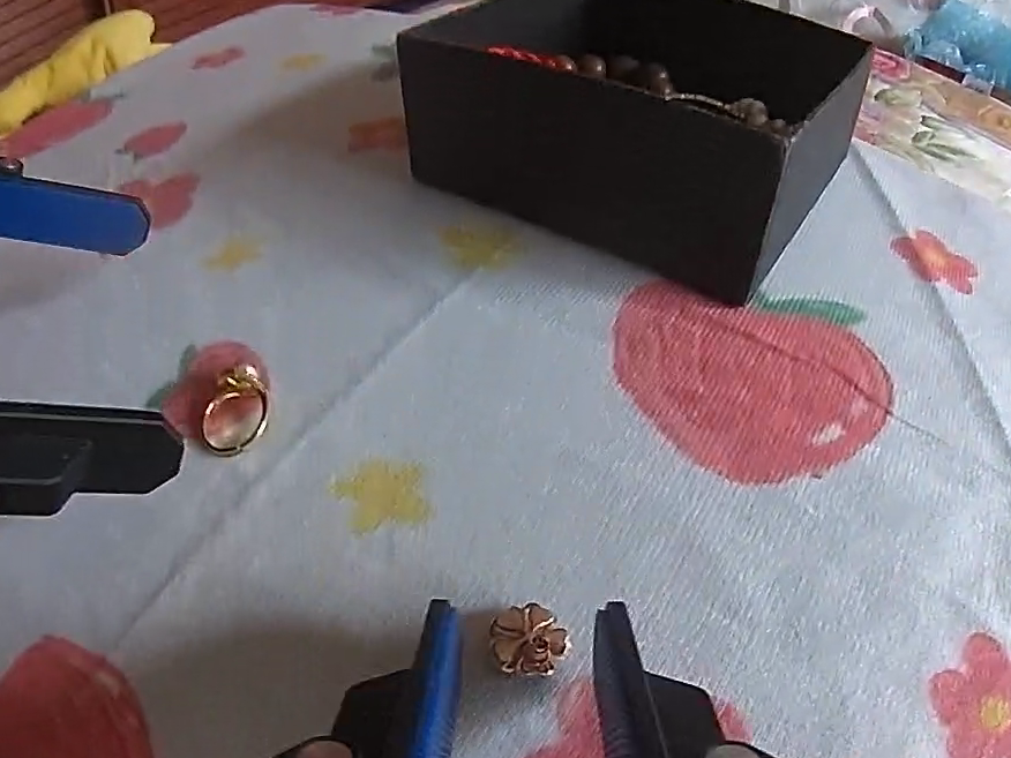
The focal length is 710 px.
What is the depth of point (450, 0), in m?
1.011
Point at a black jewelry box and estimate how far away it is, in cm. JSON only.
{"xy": [668, 185], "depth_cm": 18.1}
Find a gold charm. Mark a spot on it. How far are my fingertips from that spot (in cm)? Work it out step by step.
Where the fingertips would meet: pixel (533, 645), depth: about 12.9 cm
Gold charm: pixel (528, 638), depth: about 12.9 cm
Forward = object depth - fingertip depth = 12.9 - 12.9 = 0.0 cm
Right of the fingertips: about -0.1 cm
Down from the fingertips: about -0.1 cm
Total distance = sqrt(forward^2 + right^2 + down^2) = sqrt(0.0^2 + (-0.1)^2 + (-0.1)^2) = 0.1 cm
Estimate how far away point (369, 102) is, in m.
0.287
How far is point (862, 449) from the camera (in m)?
0.167
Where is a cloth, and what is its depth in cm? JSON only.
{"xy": [957, 518], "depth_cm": 15.4}
